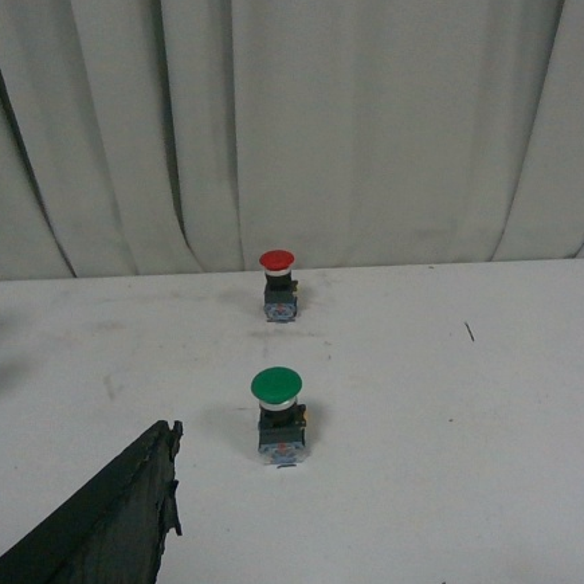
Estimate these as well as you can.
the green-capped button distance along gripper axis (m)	0.237
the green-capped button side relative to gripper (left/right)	left
